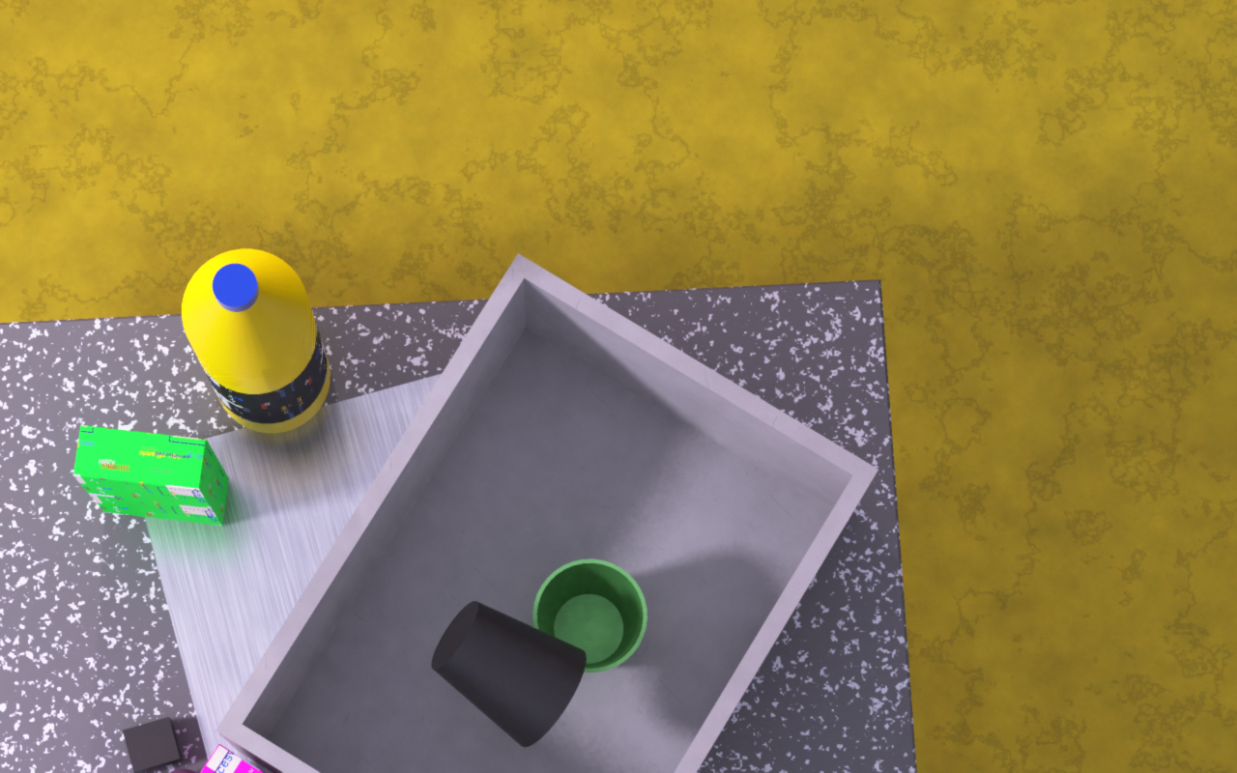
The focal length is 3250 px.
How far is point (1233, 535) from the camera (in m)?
3.271
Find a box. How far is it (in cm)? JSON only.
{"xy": [152, 474], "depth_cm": 229.3}
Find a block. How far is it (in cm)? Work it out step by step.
Pixel: (153, 745)
Endpoints: (128, 752), (176, 738)
Size in the image = √((176 - 128)² + (752 - 738)²) = 50 px
Physical size ≈ 3.6 cm
Depth = focal length × physical size / size in the image = 3250 × 3.6 / 50 = 234.0 cm
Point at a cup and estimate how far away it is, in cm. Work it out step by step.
Pixel: (509, 671)
Endpoints: (439, 641), (566, 705)
Size in the image = √((566 - 439)² + (705 - 641)²) = 142 px
Physical size ≈ 10.2 cm
Depth = focal length × physical size / size in the image = 3250 × 10.2 / 142 = 233.5 cm
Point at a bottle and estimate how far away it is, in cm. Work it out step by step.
Pixel: (257, 339)
Endpoints: (199, 360), (315, 322)
Size in the image = √((315 - 199)² + (360 - 322)²) = 122 px
Physical size ≈ 8.5 cm
Depth = focal length × physical size / size in the image = 3250 × 8.5 / 122 = 226.4 cm
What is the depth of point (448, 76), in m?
3.346
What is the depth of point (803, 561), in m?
2.289
